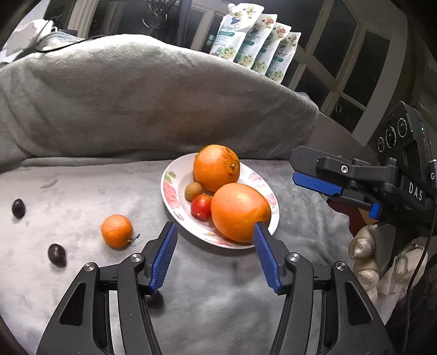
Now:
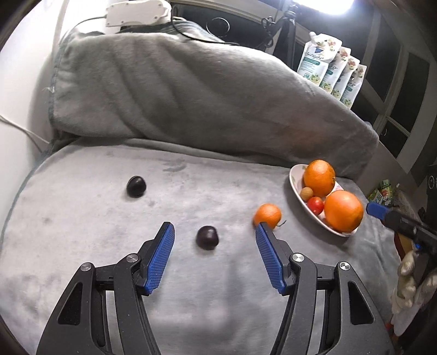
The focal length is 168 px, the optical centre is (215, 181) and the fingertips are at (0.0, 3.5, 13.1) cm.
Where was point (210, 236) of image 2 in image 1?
[56, 254]
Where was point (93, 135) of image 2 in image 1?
out of view
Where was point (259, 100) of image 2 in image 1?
[113, 91]
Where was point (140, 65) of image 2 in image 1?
[15, 92]
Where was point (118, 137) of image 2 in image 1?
[17, 161]
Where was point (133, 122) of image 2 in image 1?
[21, 145]
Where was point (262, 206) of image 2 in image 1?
[107, 218]
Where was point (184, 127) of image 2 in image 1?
[58, 139]
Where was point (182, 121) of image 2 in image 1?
[53, 135]
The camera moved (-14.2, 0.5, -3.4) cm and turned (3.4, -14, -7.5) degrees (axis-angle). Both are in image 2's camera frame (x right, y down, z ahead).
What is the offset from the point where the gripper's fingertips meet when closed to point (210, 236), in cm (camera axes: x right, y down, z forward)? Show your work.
In image 1: (56, 254)
Lens distortion: too large to triangulate
Depth ≈ 16.7 cm
Right of the camera = (x − centre x) × depth / focal length = (210 − 215) × 16.7 / 168 = -0.5 cm
Down from the camera = (y − centre y) × depth / focal length = (236 − 181) × 16.7 / 168 = 5.5 cm
Offset = (right, down, depth) − fingertips = (-0.5, 5.5, 16.7) − (0.0, 3.5, 13.1) = (-0.5, 2.0, 3.6) cm
If I closed now, would that point be between the fingertips? no
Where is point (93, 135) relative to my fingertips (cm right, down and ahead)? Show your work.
In image 1: out of view, so can't triangulate
Depth ≈ 21.8 cm
Right of the camera ≈ -20.2 cm
Down from the camera ≈ -7.8 cm
Offset = (right, down, depth) − fingertips = (-20.2, -7.8, 21.8) − (0.0, 3.5, 13.1) = (-20.2, -11.3, 8.7) cm
If I closed now, would that point be between the fingertips? no
